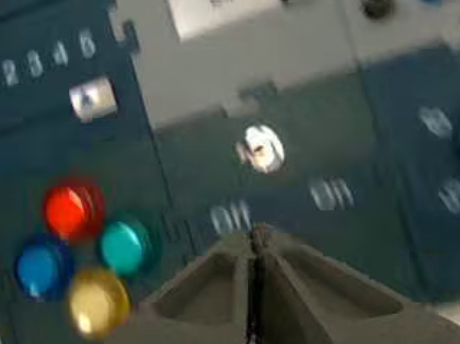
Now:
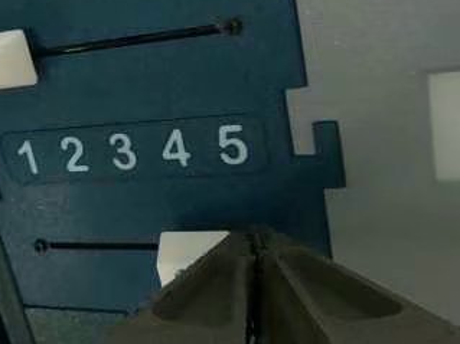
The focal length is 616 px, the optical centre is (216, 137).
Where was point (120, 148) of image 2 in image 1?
[33, 60]
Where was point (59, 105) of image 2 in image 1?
[2, 46]
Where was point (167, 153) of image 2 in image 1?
[57, 57]
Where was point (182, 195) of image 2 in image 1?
[66, 78]
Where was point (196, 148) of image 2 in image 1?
[70, 51]
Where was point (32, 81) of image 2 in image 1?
out of view
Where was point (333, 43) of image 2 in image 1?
out of view
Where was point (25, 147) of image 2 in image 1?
out of view
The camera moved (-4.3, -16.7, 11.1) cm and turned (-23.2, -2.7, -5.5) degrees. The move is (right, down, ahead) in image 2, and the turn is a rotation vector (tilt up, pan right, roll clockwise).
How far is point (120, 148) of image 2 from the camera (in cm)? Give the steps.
Same point in image 1: (33, 60)
Lens distortion: small
With the camera's turn undone = (33, 60) rotated by (23.2, 2.7, 5.5) degrees = (61, -239)
Parallax in y = -239 - 148 = -387 px
Pixels from centre = -239 - 137 = -376 px
Depth = (focal length × move down - pixels from centre × move ahead) / parallax = (616 × (-16.7) - (-376) × 11.1) / (-387) = (-10287.2 - (-4173.6)) / (-387) = -6113.6 / (-387) = 15.8 cm
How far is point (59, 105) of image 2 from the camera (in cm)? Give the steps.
Same point in image 1: (2, 46)
Lens distortion: small
With the camera's turn undone = (2, 46) rotated by (23.2, 2.7, 5.5) degrees = (26, -261)
Parallax in y = -261 - 105 = -366 px
Pixels from centre = -261 - 137 = -398 px
Depth = (focal length × move down - pixels from centre × move ahead) / parallax = (616 × (-16.7) - (-398) × 11.1) / (-366) = (-10287.2 - (-4417.8)) / (-366) = -5869.4 / (-366) = 16.0 cm
